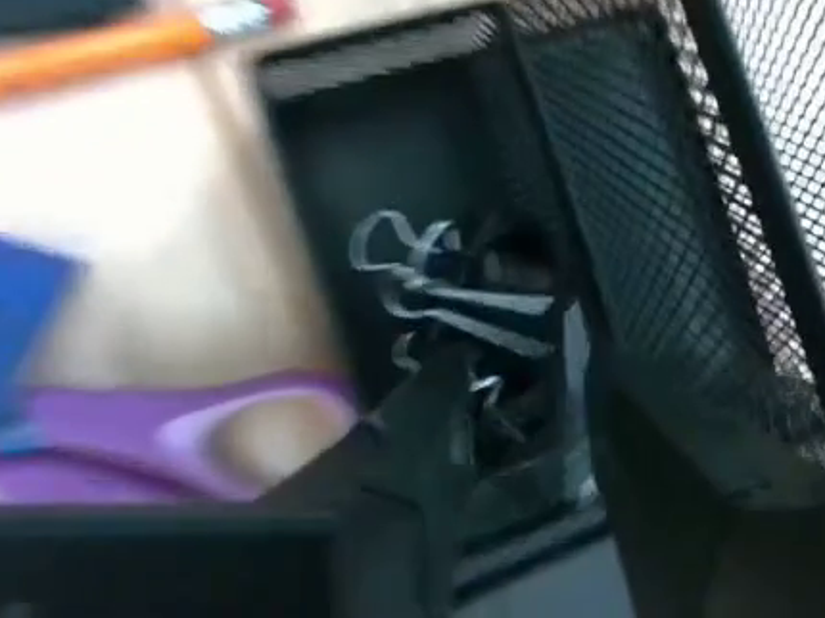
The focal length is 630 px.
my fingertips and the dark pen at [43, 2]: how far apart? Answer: About 14.0cm.
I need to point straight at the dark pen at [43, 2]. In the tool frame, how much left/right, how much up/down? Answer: Move 11.1cm left and 6.4cm up.
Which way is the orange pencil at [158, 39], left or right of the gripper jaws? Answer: Left, no doubt.
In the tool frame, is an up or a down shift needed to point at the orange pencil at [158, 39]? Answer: You'd move up.
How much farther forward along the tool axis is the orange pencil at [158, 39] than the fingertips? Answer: 6.2cm along the approach axis.
